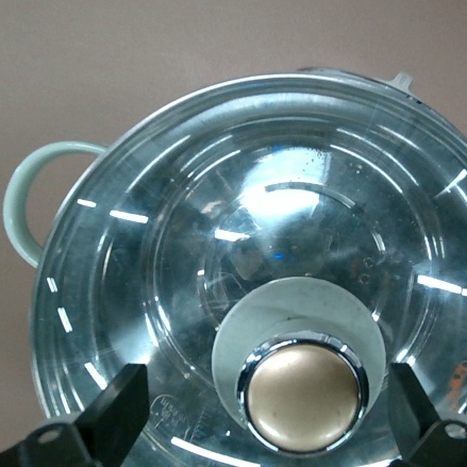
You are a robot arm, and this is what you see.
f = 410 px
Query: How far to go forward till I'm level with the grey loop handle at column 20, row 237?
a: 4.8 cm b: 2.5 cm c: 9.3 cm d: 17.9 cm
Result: a
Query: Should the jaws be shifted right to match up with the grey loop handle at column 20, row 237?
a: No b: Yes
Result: a
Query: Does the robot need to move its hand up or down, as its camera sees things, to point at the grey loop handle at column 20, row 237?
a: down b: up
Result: b
